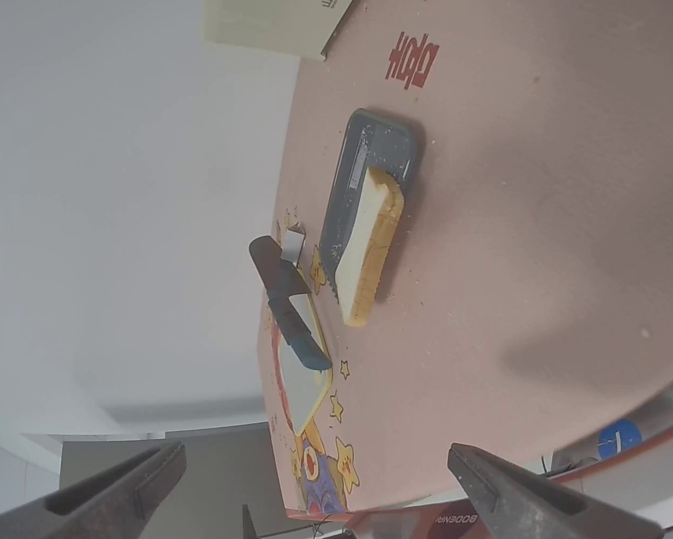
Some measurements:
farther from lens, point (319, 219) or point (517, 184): point (319, 219)
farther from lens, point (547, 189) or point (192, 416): point (192, 416)
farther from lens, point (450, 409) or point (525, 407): point (450, 409)
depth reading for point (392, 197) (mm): 152
